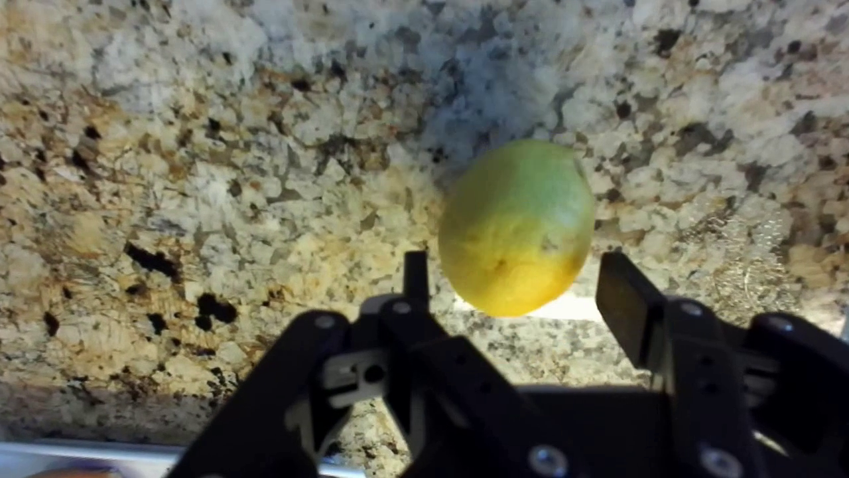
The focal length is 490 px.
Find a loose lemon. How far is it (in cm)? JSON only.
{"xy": [517, 226], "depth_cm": 15.8}
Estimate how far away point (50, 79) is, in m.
0.218
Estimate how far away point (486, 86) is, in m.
0.200
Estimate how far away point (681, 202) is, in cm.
21.4
